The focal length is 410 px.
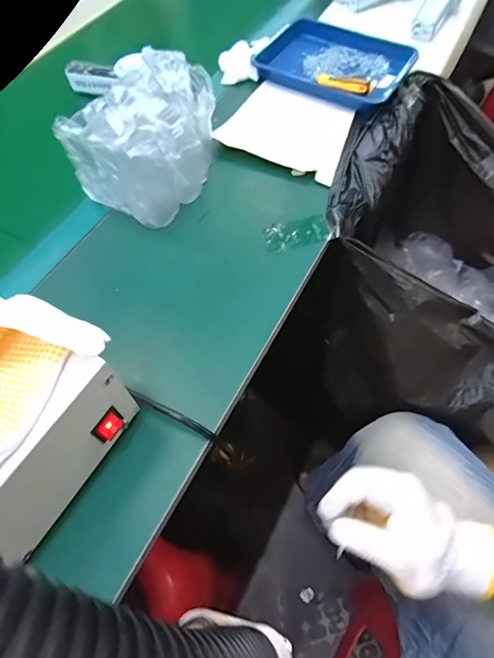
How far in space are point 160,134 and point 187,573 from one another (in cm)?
57.1

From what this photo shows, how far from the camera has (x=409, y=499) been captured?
37.4cm

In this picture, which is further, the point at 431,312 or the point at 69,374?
the point at 431,312

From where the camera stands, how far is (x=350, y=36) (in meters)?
0.654

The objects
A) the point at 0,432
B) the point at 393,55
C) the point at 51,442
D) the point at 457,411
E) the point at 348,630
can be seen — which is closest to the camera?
the point at 0,432

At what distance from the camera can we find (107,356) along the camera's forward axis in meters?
0.498

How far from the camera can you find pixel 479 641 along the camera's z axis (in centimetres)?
39.0

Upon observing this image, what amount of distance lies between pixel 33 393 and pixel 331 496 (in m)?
0.269

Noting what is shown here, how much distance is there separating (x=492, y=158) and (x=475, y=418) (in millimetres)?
390

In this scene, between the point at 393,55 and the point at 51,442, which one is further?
the point at 393,55

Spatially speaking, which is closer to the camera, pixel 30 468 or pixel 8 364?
pixel 8 364

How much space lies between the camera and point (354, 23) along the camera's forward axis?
73.2cm

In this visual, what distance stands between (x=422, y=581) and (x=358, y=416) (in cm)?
36.5

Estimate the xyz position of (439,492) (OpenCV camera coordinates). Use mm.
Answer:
(217, 184, 462)

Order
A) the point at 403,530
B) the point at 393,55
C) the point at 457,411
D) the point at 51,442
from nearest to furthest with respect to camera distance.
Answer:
the point at 403,530
the point at 51,442
the point at 457,411
the point at 393,55

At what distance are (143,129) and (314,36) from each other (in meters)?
0.442

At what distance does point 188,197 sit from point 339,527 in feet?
1.289

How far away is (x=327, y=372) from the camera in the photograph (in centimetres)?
69.4

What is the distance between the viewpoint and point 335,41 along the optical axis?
2.168ft

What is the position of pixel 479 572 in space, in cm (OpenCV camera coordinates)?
(20.2, 21.1, 35.5)

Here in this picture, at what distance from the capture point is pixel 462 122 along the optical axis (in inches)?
24.15

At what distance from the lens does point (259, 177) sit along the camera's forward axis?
0.514 m

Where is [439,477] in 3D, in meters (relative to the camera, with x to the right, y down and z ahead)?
(0.222, 0.171, 0.472)
